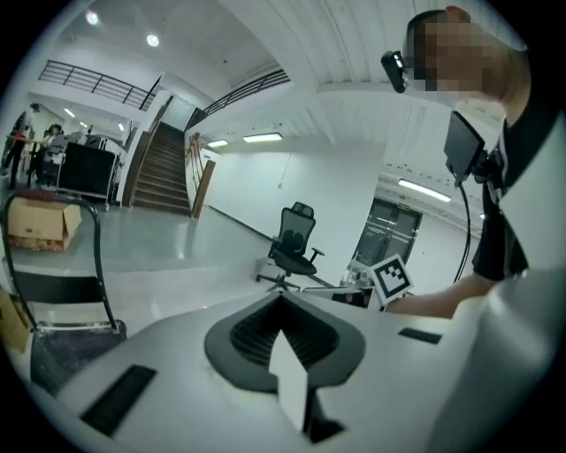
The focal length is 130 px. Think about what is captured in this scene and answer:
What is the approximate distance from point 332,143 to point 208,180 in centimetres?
262.1

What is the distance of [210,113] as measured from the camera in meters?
3.38

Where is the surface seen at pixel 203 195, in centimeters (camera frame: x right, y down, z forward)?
(-161.9, -64.2, 256.1)

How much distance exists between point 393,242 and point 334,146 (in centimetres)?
367.9

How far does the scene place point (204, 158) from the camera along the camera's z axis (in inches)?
157.83

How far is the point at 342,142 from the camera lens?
89.97 inches

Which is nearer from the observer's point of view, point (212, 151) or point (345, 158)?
point (345, 158)

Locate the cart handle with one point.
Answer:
(98, 264)

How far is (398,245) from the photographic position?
3.57m

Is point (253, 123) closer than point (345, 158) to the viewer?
No

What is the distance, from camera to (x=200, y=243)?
1558 mm

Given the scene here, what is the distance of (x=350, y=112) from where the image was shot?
5.103 feet

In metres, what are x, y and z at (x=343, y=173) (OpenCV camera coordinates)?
(1.170, -0.978, 2.259)

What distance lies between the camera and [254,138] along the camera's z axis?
2826 mm

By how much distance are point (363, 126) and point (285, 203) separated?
209.1 centimetres

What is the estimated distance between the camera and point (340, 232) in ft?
7.29

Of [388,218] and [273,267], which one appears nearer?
[273,267]

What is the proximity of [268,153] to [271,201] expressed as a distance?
1.37 m
